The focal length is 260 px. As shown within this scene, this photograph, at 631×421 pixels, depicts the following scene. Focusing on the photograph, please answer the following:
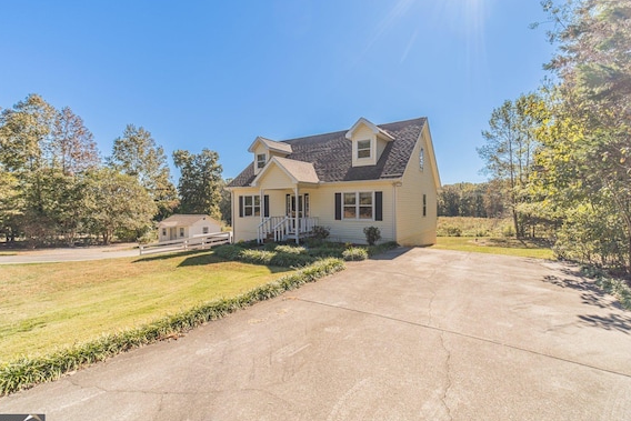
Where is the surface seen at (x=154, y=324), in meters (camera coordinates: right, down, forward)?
(-2.49, 1.78, 4.30)

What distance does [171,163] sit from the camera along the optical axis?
1627 inches

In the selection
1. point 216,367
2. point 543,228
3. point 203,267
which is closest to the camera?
point 216,367

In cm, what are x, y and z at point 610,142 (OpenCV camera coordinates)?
(659, -152, 533)

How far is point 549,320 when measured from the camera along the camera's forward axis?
14.4 feet

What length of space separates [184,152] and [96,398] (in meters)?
44.7

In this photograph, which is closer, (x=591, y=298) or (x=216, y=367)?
(x=216, y=367)

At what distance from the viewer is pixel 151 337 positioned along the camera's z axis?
4.12 meters

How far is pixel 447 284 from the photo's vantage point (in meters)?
6.57

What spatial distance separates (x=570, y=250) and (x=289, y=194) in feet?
42.5

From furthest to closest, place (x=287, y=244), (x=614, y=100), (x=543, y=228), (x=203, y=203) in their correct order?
(x=203, y=203), (x=543, y=228), (x=287, y=244), (x=614, y=100)

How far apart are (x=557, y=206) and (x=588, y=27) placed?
5.43m

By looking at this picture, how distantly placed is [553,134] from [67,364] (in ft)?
50.0

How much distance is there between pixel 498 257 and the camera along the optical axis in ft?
33.3

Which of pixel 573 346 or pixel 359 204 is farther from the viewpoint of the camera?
pixel 359 204

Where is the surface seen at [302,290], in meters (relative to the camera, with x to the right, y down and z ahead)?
(-0.28, 1.93, 6.44)

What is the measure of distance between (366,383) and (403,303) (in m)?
2.76

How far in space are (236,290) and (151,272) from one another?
6.05 meters

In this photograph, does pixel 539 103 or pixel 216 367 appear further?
pixel 539 103

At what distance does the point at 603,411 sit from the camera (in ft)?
7.82

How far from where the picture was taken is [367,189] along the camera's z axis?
43.4 feet

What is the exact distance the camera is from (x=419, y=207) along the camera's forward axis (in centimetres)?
1538

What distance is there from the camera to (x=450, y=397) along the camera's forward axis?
2.64 metres
